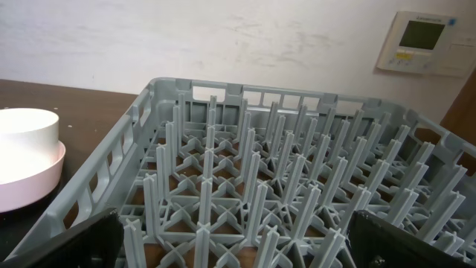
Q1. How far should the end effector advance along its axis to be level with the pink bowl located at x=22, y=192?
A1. 0.13m

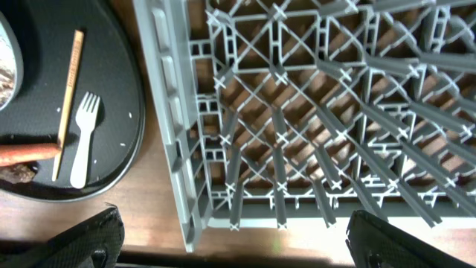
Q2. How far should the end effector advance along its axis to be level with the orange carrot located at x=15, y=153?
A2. 0.23m

